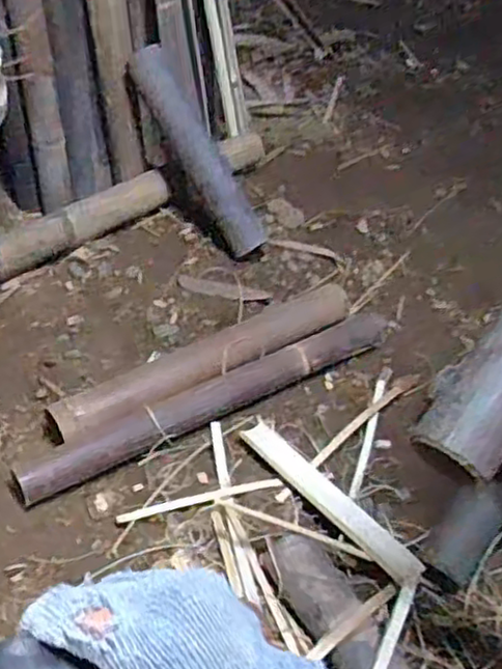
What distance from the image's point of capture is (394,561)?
94.1 cm

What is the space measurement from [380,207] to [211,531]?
113.3 cm

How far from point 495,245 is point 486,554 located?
0.857 meters

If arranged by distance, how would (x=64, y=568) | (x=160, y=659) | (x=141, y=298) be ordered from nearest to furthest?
(x=160, y=659) → (x=64, y=568) → (x=141, y=298)

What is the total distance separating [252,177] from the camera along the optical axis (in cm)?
171.4

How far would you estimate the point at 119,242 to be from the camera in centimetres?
147.0

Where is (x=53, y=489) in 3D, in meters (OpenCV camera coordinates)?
(-0.284, 0.223, 0.995)

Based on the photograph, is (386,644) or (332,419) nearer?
(386,644)

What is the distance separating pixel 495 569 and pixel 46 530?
2.053 ft

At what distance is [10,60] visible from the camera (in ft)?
4.380

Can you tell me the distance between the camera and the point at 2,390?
3.828 feet

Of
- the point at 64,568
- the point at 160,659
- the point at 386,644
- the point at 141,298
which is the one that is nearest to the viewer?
the point at 160,659

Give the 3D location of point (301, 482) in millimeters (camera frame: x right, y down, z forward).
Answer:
(73, 220, 1047)

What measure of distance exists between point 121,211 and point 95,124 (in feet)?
0.574

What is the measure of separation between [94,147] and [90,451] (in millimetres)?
722

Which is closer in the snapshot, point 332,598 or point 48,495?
point 332,598

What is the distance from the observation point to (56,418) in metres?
1.064

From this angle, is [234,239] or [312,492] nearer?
[312,492]

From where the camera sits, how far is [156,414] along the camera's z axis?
1.087 m

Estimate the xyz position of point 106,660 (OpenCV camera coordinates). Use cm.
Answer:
(-6.0, 13.6, 28.3)

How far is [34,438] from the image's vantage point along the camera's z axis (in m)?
1.104

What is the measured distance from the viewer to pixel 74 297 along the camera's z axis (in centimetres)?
136.0

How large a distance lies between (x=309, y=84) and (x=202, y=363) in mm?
1301
